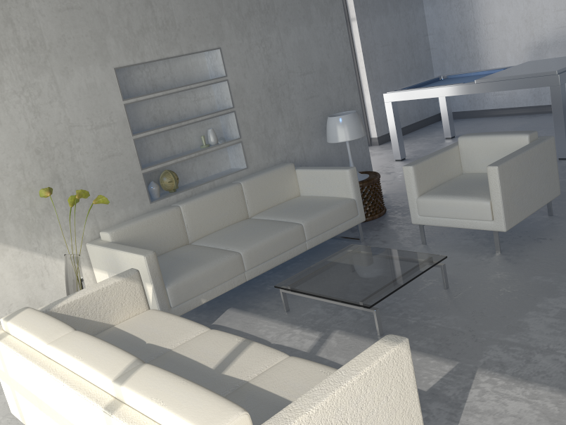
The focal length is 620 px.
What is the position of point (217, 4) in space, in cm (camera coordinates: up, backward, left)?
(162, -483, 51)

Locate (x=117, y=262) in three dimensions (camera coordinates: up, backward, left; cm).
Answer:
(-31, -392, 104)

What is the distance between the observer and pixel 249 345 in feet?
8.91

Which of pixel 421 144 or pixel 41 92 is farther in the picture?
pixel 421 144

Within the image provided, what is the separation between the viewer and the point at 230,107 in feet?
16.4

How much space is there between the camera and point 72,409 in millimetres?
2261

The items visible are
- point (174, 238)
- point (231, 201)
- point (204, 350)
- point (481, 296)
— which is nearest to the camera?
point (204, 350)

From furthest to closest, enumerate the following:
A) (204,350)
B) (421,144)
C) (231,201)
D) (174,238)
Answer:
1. (421,144)
2. (231,201)
3. (174,238)
4. (204,350)

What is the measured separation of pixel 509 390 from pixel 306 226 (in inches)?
81.5

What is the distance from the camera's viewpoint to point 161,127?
15.0 ft

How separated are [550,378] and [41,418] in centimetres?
215

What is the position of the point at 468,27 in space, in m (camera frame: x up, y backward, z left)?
(2.63, -8.78, -2.65)

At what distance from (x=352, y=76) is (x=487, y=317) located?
10.6 ft

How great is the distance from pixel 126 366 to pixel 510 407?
153 centimetres

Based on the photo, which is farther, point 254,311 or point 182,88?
point 182,88

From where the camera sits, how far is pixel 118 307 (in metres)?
3.31

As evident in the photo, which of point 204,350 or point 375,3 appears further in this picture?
point 375,3

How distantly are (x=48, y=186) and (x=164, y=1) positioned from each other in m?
1.58

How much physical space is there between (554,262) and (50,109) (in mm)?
3300

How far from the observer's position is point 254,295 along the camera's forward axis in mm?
4283

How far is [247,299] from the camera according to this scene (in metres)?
4.24

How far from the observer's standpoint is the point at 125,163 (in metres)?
4.40

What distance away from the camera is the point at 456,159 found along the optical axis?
4.72m
